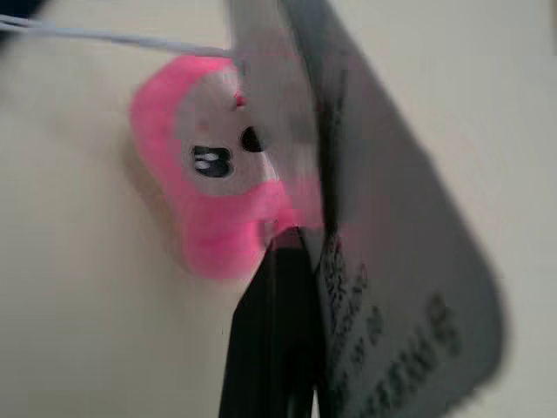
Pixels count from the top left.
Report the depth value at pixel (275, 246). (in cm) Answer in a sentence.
From the lens, pixel (275, 246) is about 7.6 cm away.
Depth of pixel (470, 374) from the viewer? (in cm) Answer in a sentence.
Pixel (470, 374) has a depth from the camera of 3.6 cm.
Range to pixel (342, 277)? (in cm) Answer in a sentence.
Measured from the camera, pixel (342, 277) is 5.7 cm away.
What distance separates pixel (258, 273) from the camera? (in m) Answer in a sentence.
The distance from the camera to pixel (258, 273) is 0.072 m.
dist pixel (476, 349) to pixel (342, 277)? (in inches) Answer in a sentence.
In the real scene, pixel (476, 349) and pixel (342, 277) are separated by 0.9 in, point to point.
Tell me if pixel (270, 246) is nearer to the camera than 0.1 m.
Yes
